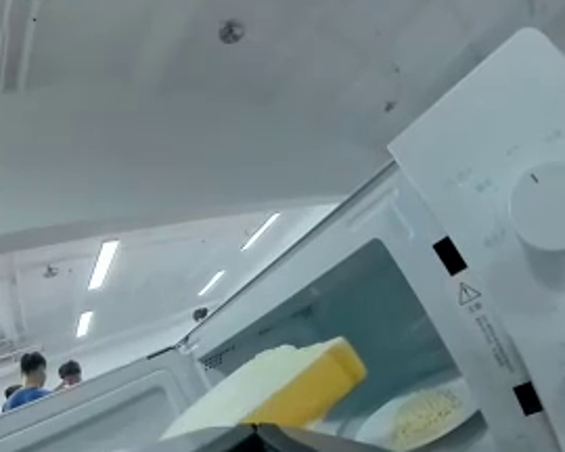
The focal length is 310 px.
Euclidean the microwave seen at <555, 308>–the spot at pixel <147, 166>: 2.54 m
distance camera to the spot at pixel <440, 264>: 0.19 m
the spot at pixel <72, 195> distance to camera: 1.83 m
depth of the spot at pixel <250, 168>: 3.09 m
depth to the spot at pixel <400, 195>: 0.20 m
